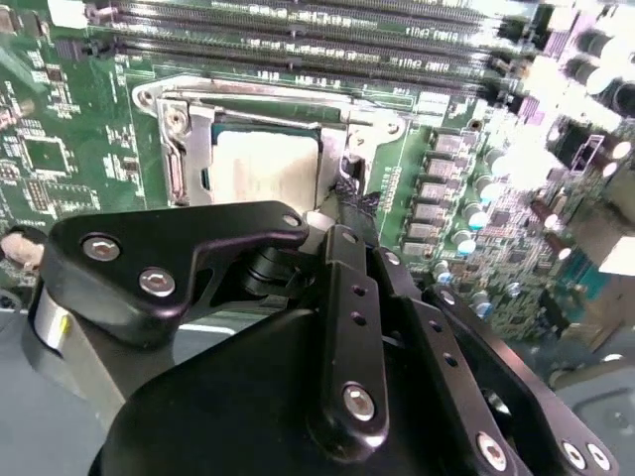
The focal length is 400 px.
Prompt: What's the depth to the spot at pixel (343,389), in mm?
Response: 63 millimetres.

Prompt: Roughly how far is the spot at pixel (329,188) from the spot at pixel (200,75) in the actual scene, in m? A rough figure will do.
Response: 0.07 metres.

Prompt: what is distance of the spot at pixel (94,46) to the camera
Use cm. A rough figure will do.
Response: 12 centimetres.

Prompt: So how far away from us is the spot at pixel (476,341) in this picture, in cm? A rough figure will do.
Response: 10 centimetres.

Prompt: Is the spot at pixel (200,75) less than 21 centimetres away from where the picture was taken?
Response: Yes.

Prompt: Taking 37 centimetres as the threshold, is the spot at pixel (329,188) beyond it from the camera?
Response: No.

